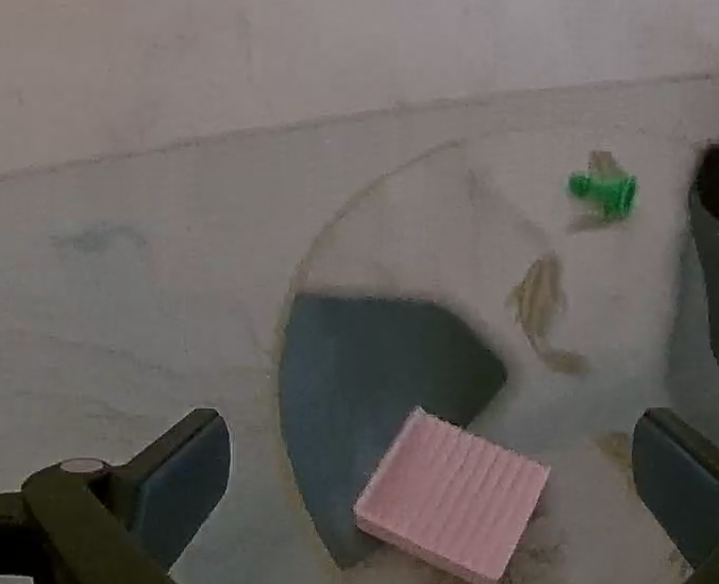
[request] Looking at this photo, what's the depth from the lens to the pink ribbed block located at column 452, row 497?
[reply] 20.8 cm or so.
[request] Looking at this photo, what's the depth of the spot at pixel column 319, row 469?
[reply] 22.2 cm or so.
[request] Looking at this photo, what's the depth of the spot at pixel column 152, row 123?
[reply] 31.2 cm or so.
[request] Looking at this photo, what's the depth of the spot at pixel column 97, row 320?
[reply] 25.1 cm or so.
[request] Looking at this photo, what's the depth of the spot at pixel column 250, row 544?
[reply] 20.7 cm or so.
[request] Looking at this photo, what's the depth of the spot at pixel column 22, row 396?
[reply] 23.1 cm or so.
